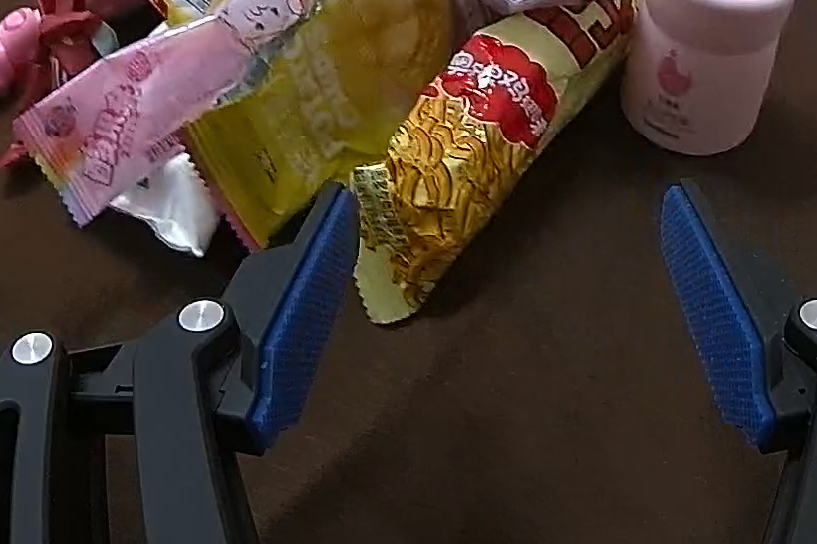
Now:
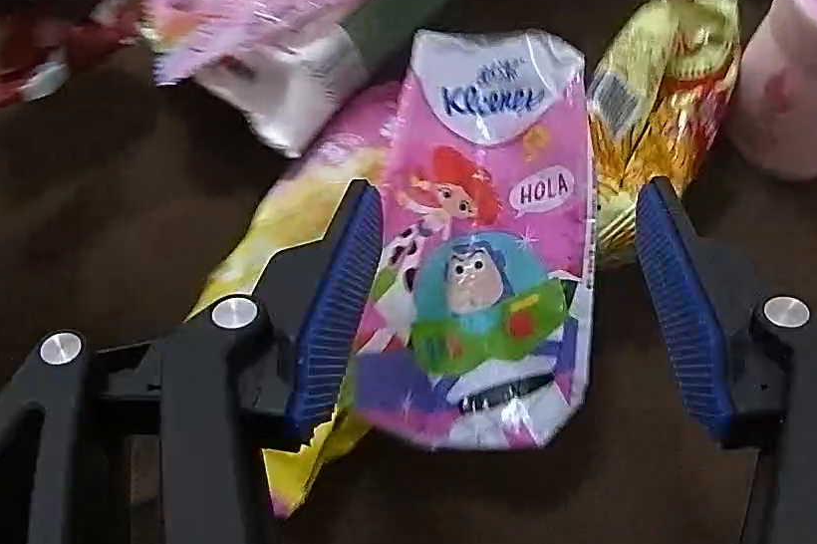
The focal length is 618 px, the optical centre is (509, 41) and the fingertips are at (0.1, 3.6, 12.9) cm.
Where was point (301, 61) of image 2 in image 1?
[186, 161]
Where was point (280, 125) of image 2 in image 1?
[182, 227]
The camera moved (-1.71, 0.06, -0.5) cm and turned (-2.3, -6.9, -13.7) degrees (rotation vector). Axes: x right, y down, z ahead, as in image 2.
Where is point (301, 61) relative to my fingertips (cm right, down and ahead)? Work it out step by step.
In image 1: (186, 161)
Lens distortion: too large to triangulate
Estimated depth ~ 17.8 cm
Right of the camera ~ -6.2 cm
Down from the camera ~ 0.6 cm
Offset = (right, down, depth) - fingertips = (-6.2, 0.6, 17.8) - (0.1, 3.6, 12.9) = (-6.3, -3.0, 4.9) cm
Would closing now pinch that exact spot? no
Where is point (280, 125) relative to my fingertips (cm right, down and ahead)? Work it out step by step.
In image 1: (182, 227)
Lens distortion: too large to triangulate
Estimated depth ~ 17.0 cm
Right of the camera ~ -6.7 cm
Down from the camera ~ 2.4 cm
Offset = (right, down, depth) - fingertips = (-6.7, 2.4, 17.0) - (0.1, 3.6, 12.9) = (-6.8, -1.2, 4.1) cm
Would closing now pinch that exact spot? no
